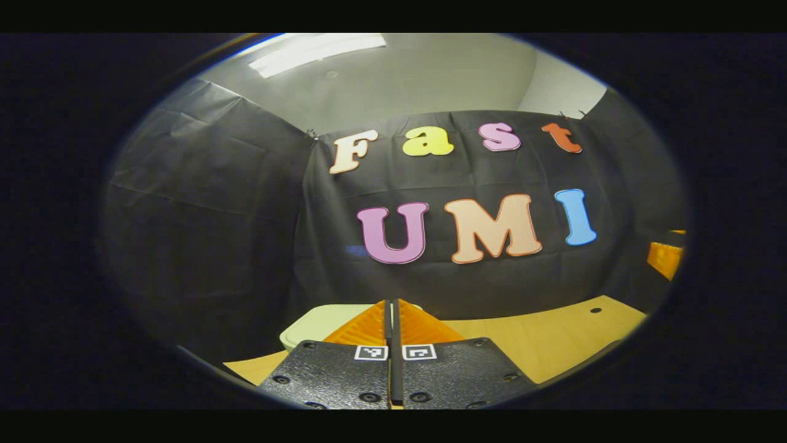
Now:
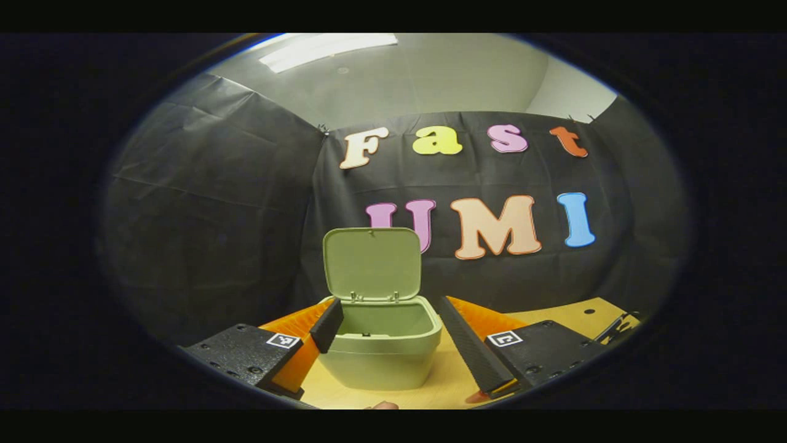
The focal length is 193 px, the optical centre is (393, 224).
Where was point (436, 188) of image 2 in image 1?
[429, 190]
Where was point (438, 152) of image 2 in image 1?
[429, 153]
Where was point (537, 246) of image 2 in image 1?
[537, 246]
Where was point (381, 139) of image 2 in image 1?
[370, 142]
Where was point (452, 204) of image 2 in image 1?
[446, 206]
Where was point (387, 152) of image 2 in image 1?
[376, 155]
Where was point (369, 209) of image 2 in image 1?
[360, 214]
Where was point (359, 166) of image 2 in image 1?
[349, 170]
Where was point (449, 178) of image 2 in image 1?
[441, 179]
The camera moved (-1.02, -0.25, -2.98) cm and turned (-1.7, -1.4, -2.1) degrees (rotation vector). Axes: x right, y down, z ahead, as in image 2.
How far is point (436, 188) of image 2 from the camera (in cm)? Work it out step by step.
In image 1: (429, 190)
Lens distortion: small
Without the rotation = (429, 190) rotated by (1.7, 1.4, 2.1) degrees = (435, 185)
Parallax in y = 185 − 188 = -3 px, too small to triangulate
Estimated depth ≈ 77.0 cm
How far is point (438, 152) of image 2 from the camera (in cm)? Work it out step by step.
In image 1: (429, 153)
Lens distortion: too large to triangulate
Estimated depth ≈ 81.6 cm
